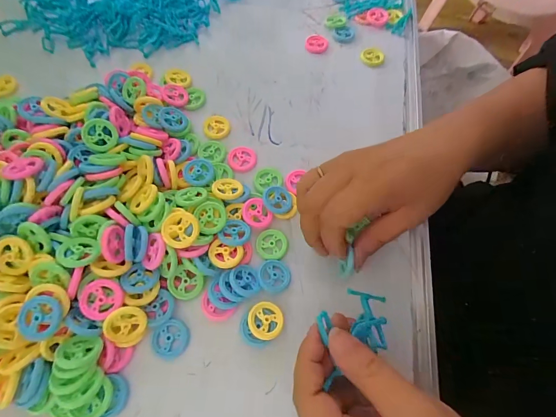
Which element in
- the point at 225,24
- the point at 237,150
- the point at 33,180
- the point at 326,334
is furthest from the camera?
the point at 225,24

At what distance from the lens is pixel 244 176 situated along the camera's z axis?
0.322m

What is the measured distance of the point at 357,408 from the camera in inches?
7.76

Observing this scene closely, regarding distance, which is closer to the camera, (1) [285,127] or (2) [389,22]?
(1) [285,127]

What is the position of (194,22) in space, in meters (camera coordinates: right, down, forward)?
(-0.111, -0.246, 0.411)

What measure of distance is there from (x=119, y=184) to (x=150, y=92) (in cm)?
12.5

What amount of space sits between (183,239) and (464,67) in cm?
69.9

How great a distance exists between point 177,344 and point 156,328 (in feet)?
0.070

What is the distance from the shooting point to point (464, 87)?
680 mm

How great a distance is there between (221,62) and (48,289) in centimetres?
31.7

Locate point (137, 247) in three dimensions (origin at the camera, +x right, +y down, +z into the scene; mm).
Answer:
(-118, 33, 260)

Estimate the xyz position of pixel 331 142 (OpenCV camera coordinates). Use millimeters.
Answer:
(59, -73, 347)

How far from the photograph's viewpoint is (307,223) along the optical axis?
9.74 inches

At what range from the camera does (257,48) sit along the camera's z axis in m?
0.401

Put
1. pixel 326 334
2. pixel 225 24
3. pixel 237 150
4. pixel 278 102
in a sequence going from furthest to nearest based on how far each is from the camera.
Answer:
pixel 225 24, pixel 278 102, pixel 237 150, pixel 326 334

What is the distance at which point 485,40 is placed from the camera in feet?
4.080

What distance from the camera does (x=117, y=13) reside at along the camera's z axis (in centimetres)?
39.8

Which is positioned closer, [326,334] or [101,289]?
[326,334]

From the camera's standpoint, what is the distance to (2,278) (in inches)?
9.22

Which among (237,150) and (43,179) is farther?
(237,150)

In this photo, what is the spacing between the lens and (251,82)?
0.383 meters

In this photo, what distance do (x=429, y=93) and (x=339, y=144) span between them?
1.914ft

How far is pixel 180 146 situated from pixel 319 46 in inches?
9.30
